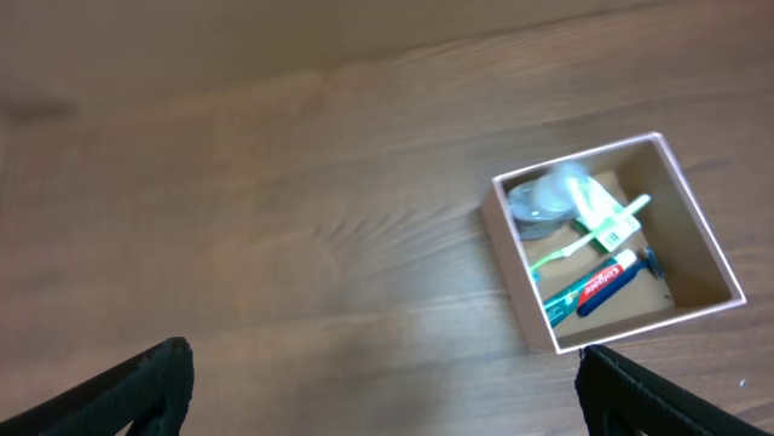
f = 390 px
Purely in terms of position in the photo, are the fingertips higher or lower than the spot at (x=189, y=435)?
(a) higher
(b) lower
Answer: a
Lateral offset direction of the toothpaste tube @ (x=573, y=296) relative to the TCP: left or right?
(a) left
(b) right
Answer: b
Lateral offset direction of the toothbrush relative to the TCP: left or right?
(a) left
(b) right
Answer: b
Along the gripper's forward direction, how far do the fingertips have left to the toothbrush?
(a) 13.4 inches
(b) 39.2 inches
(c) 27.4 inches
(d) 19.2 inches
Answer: a
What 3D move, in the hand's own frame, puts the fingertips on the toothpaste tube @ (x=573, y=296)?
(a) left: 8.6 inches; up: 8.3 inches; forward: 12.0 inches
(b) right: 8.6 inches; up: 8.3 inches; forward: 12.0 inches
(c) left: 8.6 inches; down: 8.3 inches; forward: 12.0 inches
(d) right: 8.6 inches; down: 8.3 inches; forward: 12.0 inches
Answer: d
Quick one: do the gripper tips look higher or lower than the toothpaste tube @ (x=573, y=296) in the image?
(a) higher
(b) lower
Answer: b
